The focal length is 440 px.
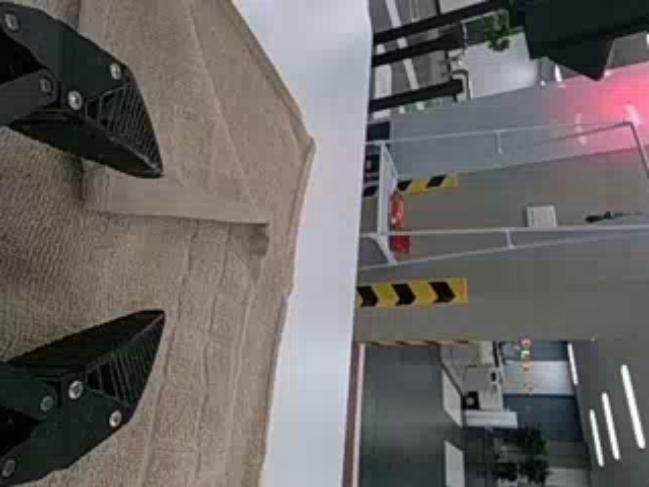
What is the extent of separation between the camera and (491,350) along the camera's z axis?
810.0cm

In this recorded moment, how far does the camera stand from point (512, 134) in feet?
7.75

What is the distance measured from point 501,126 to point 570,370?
13.60 m

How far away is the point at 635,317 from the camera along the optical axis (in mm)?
2122

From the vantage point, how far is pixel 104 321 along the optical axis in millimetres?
206

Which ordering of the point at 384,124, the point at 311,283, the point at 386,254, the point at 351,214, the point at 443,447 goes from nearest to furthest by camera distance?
the point at 311,283 < the point at 351,214 < the point at 386,254 < the point at 384,124 < the point at 443,447

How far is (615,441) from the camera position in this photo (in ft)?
28.34

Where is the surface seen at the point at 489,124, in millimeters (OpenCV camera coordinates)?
(946, -681, 2521)

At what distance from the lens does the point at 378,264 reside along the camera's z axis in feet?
7.38

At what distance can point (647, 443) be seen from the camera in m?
6.57

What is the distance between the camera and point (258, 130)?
359mm

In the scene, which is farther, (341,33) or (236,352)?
(341,33)

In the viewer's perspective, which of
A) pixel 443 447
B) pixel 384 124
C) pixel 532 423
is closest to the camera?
pixel 384 124

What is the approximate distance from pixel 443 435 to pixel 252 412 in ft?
20.75

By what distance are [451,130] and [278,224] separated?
95.77 inches

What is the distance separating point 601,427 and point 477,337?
971.6 centimetres

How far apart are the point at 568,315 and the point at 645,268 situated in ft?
1.53

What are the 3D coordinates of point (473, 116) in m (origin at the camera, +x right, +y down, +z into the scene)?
(0.877, -0.748, 2.592)

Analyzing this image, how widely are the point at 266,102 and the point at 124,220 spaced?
0.626ft

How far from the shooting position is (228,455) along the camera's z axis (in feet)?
0.88

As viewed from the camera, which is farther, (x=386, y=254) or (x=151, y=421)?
(x=386, y=254)

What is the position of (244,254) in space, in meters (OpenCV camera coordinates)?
(-0.056, 0.008, 0.305)

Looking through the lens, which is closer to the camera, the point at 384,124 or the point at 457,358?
the point at 384,124
